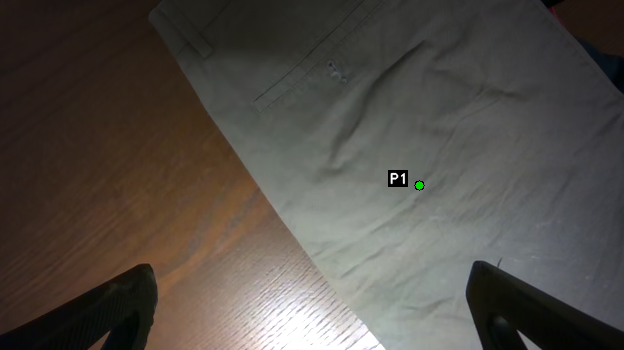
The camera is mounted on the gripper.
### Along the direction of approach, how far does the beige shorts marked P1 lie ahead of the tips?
159mm.

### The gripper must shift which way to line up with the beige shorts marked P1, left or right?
Right.

